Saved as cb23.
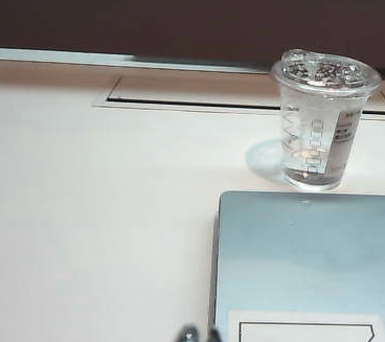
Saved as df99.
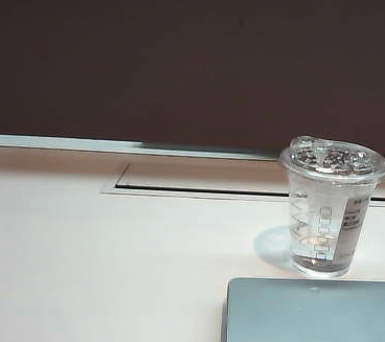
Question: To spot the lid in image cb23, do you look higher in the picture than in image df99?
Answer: yes

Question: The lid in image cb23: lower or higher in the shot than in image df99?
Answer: higher

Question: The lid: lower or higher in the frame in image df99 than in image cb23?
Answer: lower

